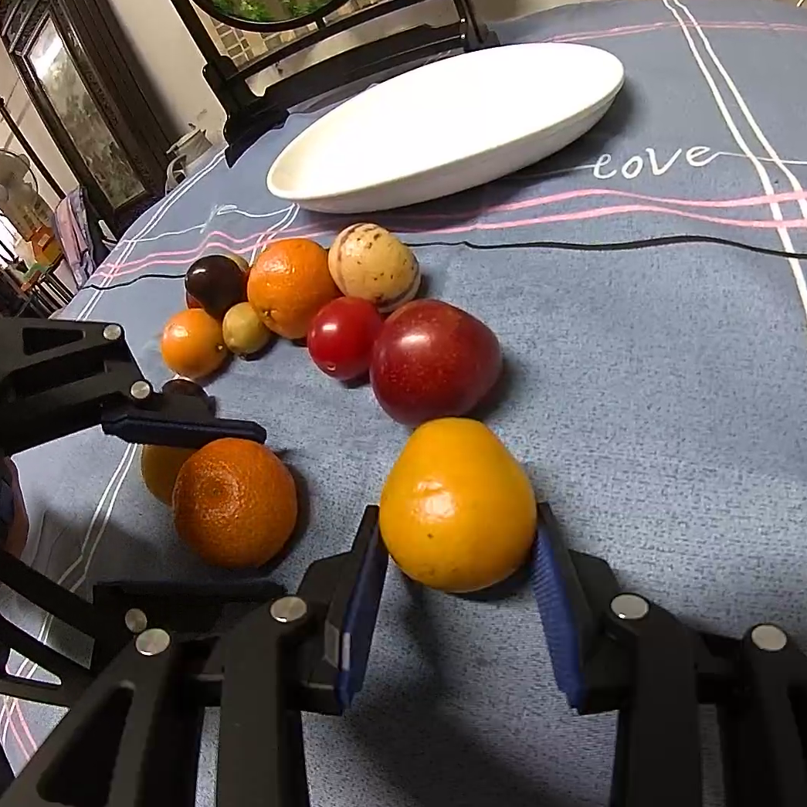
Is the small yellow fruit at 456,523 narrow enough to go between the gripper's fingers at their full opening of 7 cm?
Options: No | Yes
Yes
i need to know: does the red tomato at 344,327 go farther from the camera or closer to the camera when it's moved to the small yellow fruit at 456,523?
Options: closer | farther
closer
The small yellow fruit at 456,523 is the goal: which vertical direction on screen gets the red tomato at 344,327 there?
Options: up | down
down
